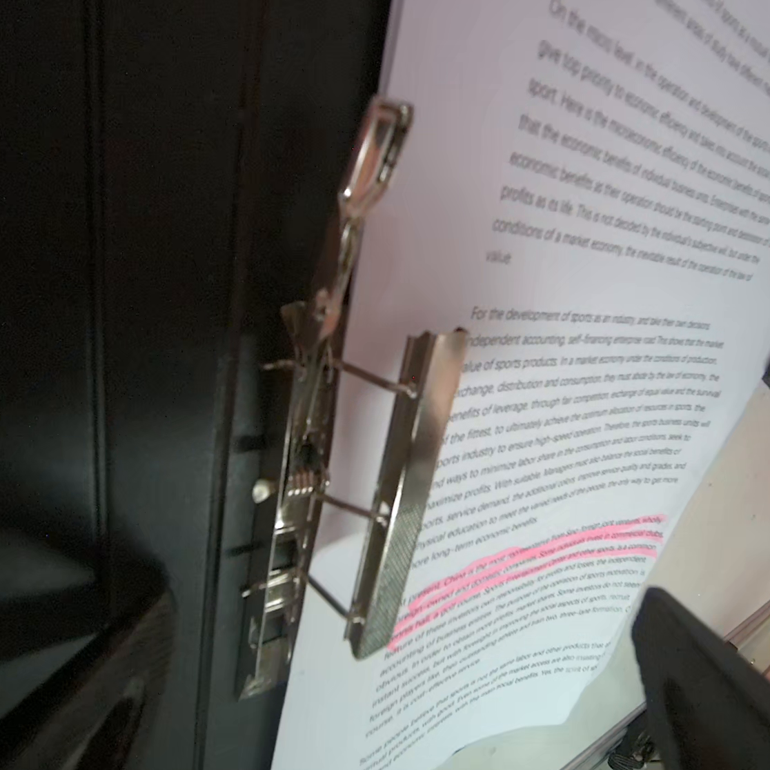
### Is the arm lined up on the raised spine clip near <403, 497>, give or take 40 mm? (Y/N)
Y.

